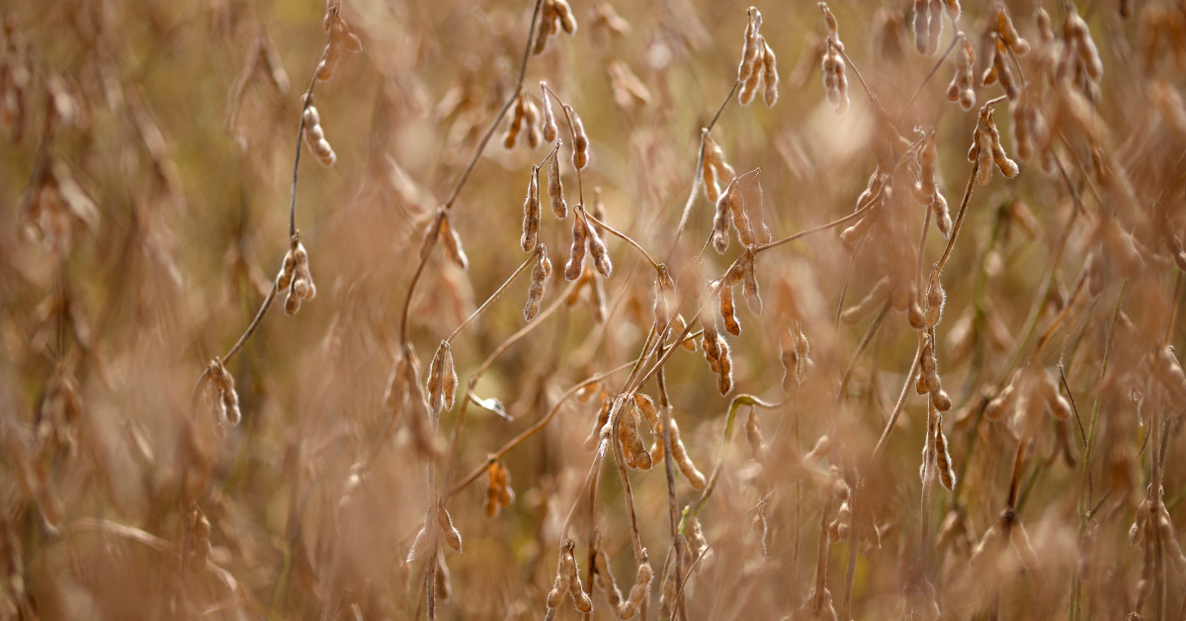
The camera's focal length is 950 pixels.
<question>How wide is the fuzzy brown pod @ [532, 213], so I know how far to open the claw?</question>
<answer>about 0.009 m</answer>
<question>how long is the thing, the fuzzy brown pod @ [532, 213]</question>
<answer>about 0.048 m</answer>
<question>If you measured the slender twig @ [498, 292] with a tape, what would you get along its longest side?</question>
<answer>about 0.078 m</answer>
